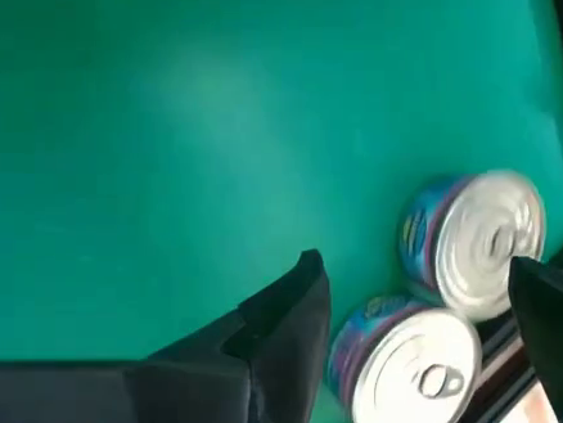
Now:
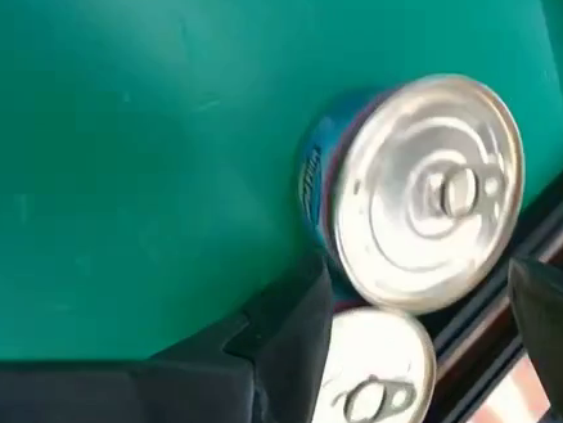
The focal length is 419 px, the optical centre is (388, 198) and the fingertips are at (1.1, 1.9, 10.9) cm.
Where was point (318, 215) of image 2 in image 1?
[420, 249]
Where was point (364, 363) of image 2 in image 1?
[434, 348]
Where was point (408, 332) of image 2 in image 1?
[464, 332]
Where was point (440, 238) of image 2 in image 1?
[490, 270]
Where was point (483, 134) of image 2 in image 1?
[521, 208]
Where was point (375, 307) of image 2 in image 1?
[446, 310]
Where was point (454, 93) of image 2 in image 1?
[505, 182]
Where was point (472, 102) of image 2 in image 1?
[515, 188]
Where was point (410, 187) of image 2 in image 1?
[476, 238]
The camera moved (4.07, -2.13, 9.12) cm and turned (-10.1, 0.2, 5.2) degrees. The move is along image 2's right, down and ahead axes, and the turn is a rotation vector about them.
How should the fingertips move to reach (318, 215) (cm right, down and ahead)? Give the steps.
Same point in image 1: (420, 249)
Lens distortion: small
With the camera's turn undone = (420, 249) rotated by (10.1, -0.2, -5.2) degrees = (419, 172)
Disparity in x = 419 - 318 = 101 px
Pixels from centre = 419 - 388 = 31 px
Depth = (focal length · move right - pixels from centre · move ahead) / disparity = (419 · 4.07 - 31 · 9.12) / 101 = (1705.33 - 282.72) / 101 = 1422.61 / 101 = 14.1 cm
Right of the camera = (x - centre x) · depth / focal length = (318 - 388) · 14.1 / 419 = -2.4 cm
Down from the camera = (y - centre y) · depth / focal length = (215 - 198) · 14.1 / 419 = 0.6 cm
From the fingertips = (right, down, depth) - fingertips = (-2.4, 0.6, 14.1) - (1.1, 1.9, 10.9) = (-3.5, -1.3, 3.2) cm
Between the fingers? no
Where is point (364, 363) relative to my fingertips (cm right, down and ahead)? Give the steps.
Same point in image 1: (434, 348)
Lens distortion: small
With the camera's turn undone = (434, 348) rotated by (10.1, -0.2, -5.2) degrees = (440, 264)
Disparity in y = 264 - 363 = -99 px
Pixels from centre = 264 - 198 = 66 px
Depth = (focal length · move down - pixels from centre · move ahead) / disparity = (419 · (-2.13) - 66 · 9.12) / (-99) = (-892.47 - 601.92) / (-99) = -1494.39 / (-99) = 15.1 cm
Right of the camera = (x - centre x) · depth / focal length = (364 - 388) · 15.1 / 419 = -0.9 cm
Down from the camera = (y - centre y) · depth / focal length = (363 - 198) · 15.1 / 419 = 5.9 cm
From the fingertips = (right, down, depth) - fingertips = (-0.9, 5.9, 15.1) - (1.1, 1.9, 10.9) = (-2.0, 4.0, 4.2) cm
Between the fingers? no
